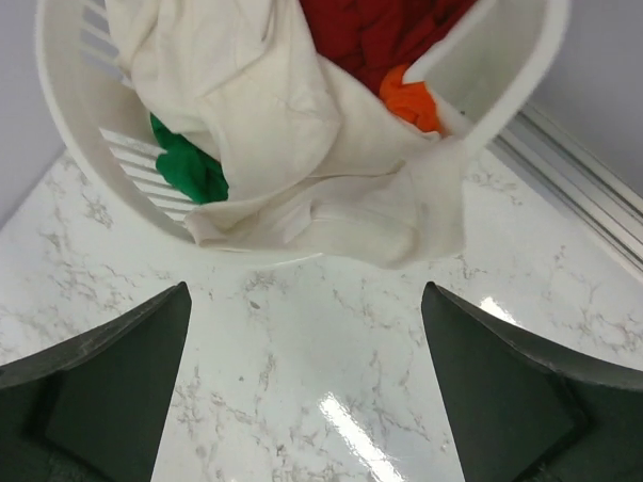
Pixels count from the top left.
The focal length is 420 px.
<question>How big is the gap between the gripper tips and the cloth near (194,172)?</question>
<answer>285 millimeters</answer>
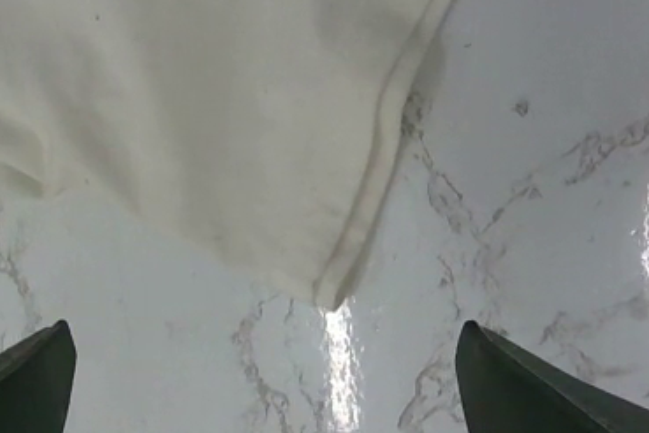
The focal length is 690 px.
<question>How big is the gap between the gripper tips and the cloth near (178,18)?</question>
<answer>170 millimeters</answer>
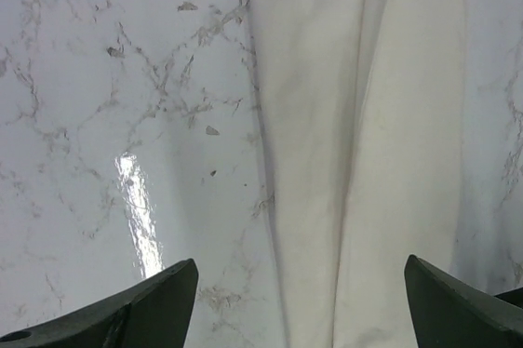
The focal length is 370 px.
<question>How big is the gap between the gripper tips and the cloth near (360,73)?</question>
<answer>224 millimeters</answer>
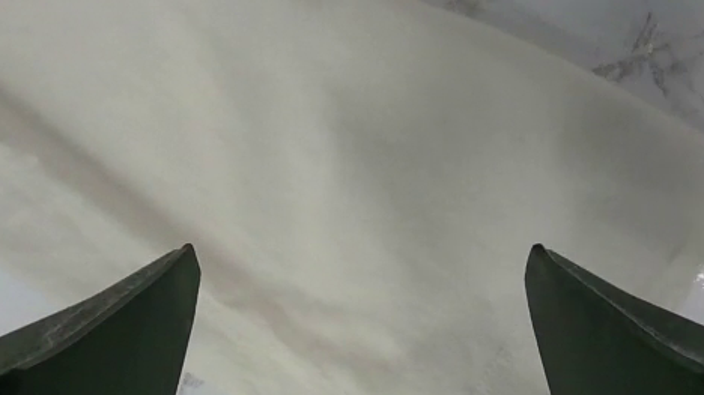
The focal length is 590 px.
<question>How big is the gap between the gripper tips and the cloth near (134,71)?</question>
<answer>127 millimeters</answer>
